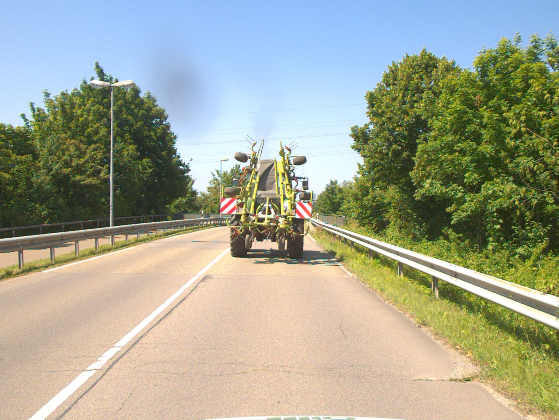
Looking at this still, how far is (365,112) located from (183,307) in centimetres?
2157

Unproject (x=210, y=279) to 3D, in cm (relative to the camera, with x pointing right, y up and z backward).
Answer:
(-149, -142, -1222)

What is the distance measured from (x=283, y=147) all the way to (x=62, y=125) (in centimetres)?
2492

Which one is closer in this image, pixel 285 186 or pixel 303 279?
pixel 303 279

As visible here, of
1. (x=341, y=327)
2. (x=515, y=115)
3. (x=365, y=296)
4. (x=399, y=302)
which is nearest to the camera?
(x=341, y=327)

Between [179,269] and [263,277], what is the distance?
8.26ft

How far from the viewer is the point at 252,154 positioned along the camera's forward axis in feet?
52.8

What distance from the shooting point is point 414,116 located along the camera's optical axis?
24715mm

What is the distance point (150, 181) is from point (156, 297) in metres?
34.8

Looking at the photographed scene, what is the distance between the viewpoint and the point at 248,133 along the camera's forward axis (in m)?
16.0

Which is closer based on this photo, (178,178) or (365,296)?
(365,296)

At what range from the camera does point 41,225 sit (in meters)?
27.2

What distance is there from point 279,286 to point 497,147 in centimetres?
989

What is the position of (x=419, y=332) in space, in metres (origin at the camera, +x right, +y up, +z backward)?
(1.79, -1.49, -7.21)

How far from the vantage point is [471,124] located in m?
17.7

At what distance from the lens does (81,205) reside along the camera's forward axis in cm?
3355

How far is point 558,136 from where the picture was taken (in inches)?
666

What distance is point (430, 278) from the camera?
37.8ft

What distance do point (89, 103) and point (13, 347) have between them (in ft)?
134

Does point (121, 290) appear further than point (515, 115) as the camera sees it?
No

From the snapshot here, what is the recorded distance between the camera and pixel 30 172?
30.4m

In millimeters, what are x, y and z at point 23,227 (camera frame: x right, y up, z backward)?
(-11625, -743, -25649)

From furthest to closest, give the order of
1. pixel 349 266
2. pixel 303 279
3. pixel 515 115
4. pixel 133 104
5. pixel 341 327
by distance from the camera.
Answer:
1. pixel 133 104
2. pixel 515 115
3. pixel 349 266
4. pixel 303 279
5. pixel 341 327
